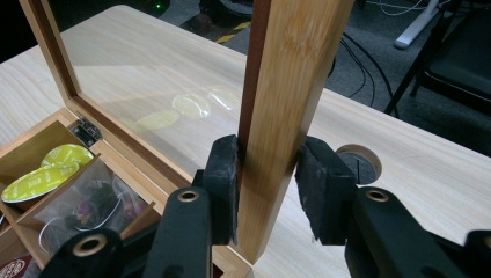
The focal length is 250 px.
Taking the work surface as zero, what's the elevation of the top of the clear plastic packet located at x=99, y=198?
76 mm
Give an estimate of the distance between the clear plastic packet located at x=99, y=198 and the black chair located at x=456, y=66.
836 mm
